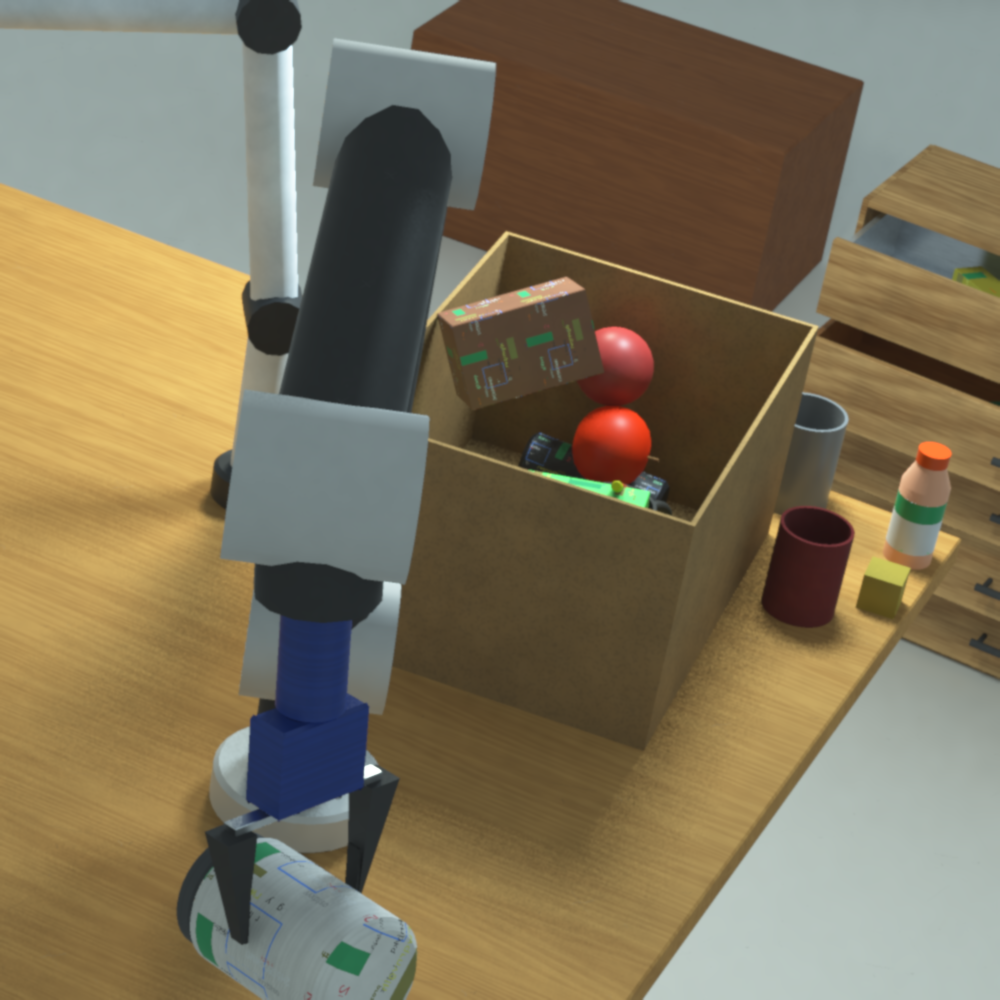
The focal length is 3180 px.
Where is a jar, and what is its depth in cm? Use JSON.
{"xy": [299, 932], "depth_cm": 194.2}
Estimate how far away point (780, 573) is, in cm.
280.9
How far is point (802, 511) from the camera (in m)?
2.833
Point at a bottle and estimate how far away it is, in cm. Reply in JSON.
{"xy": [919, 508], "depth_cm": 290.6}
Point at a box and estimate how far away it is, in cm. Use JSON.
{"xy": [520, 343], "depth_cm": 270.0}
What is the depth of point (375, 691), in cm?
236.7
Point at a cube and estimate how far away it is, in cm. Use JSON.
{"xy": [882, 587], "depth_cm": 284.8}
